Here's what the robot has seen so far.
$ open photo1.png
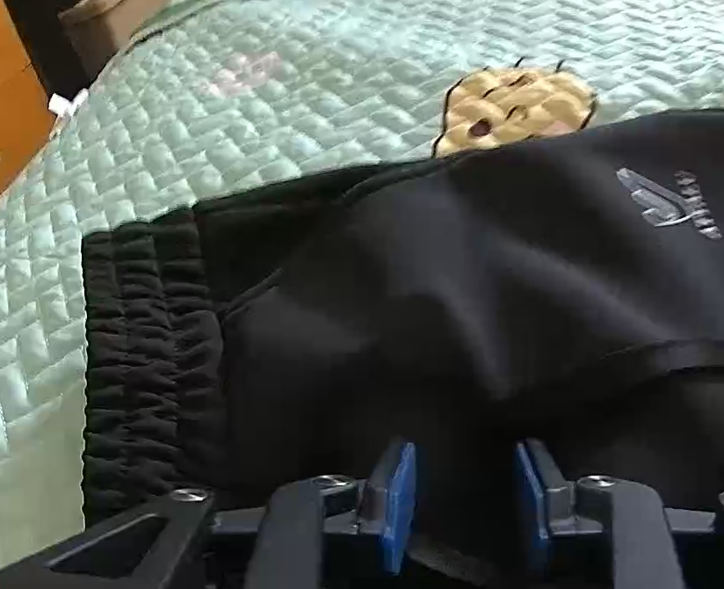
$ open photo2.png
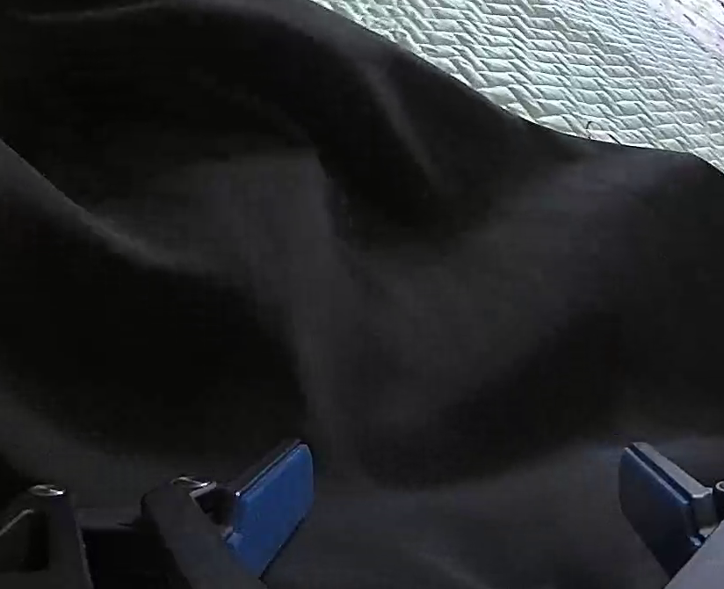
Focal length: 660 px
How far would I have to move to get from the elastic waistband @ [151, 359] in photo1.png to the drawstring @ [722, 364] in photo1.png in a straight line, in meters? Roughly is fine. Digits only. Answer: 0.17
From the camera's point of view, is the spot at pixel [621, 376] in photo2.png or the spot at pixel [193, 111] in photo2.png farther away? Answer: spot at pixel [621, 376] in photo2.png
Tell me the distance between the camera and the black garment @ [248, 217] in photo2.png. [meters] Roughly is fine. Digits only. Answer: 0.20
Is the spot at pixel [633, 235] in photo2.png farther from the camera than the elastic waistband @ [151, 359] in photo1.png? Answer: Yes
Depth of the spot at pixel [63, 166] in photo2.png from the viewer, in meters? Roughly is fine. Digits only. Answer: 0.18
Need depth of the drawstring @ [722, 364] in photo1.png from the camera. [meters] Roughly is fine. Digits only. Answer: 0.16
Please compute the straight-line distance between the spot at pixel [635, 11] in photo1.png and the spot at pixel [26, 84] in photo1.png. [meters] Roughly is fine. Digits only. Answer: 1.09
